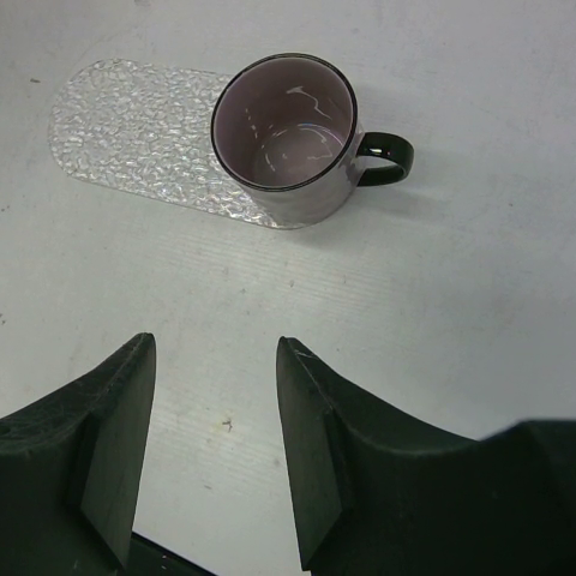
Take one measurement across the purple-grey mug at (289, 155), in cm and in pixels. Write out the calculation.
Actual size ≈ 8.2 cm
Endpoints: (249, 194), (355, 94)
Size in pixels = √((355 - 249)² + (194 - 94)²) = 146 px
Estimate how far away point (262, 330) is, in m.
0.359
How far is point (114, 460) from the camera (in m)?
0.092
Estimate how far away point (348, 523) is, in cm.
6.9
